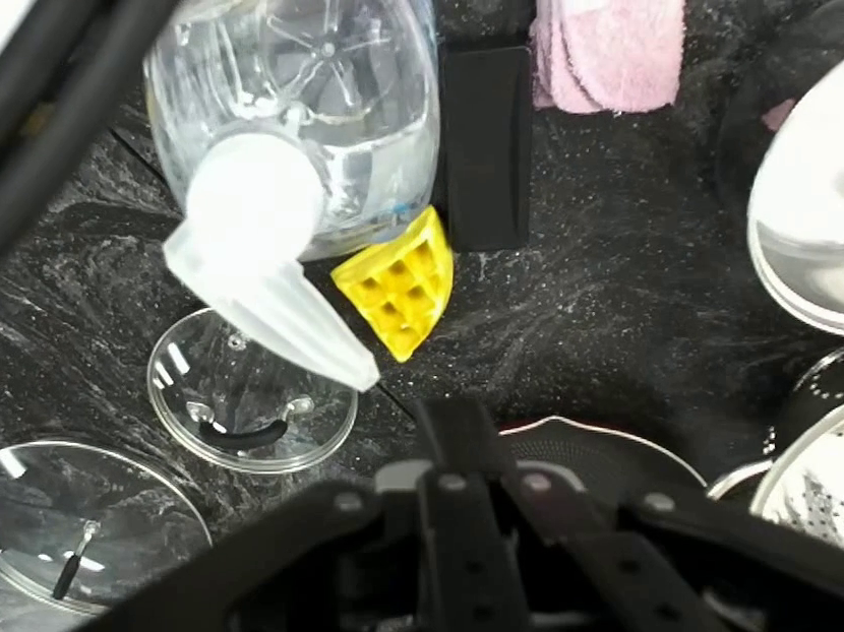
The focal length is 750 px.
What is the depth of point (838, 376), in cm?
47.7
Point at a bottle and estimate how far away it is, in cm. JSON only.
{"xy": [291, 82], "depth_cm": 25.7}
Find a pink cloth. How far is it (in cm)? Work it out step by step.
Position in the image: (607, 42)
Edges: (535, 56), (681, 56)
Span in pixels = 681 − 535 = 146 px
True span ≈ 7.9 cm
Distance = focal length × true span ÷ span in pixels = 750 × 7.9 ÷ 146 = 40.6 cm
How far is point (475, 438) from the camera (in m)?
0.147
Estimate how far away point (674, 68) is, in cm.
41.4
